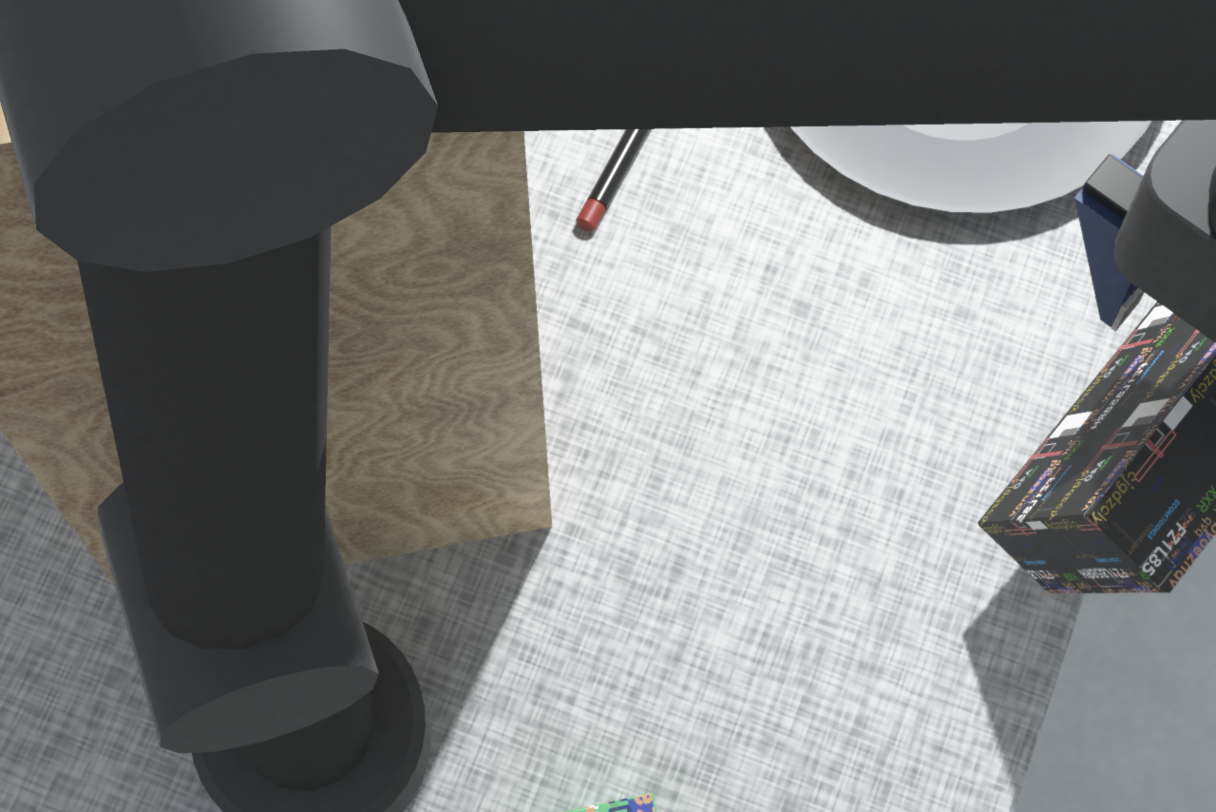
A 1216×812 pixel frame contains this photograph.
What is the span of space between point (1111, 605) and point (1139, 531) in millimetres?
1008

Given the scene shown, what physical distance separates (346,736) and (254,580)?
202 mm

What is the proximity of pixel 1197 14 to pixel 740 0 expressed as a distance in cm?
11.9

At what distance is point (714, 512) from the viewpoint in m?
0.86

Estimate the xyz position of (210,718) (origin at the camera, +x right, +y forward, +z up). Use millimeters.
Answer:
(-109, 623, -85)

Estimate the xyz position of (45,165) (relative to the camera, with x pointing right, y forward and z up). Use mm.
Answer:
(-81, 328, 35)

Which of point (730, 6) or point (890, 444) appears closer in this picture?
point (730, 6)

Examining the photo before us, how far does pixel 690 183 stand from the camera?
35.80 inches

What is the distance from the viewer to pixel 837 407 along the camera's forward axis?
876mm

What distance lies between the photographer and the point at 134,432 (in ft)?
1.58

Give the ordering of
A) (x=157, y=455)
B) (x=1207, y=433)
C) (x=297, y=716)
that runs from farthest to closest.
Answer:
(x=1207, y=433)
(x=297, y=716)
(x=157, y=455)

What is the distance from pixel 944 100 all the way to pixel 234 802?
0.45 meters

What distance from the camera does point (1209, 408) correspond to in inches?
29.45

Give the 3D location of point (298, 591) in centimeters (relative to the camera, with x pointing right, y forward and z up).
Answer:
(-8.1, 59.3, -4.8)

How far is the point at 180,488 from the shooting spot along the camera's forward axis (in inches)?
19.64

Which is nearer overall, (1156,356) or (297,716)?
(297,716)

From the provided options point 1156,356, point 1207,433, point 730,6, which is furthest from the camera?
point 1156,356

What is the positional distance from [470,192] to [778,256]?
1.090 feet

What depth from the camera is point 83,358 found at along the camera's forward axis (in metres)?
0.63

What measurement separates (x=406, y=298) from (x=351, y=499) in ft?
0.54

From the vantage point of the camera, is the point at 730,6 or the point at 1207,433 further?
the point at 1207,433

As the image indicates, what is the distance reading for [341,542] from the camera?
2.717 ft

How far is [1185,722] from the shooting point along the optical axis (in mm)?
1687
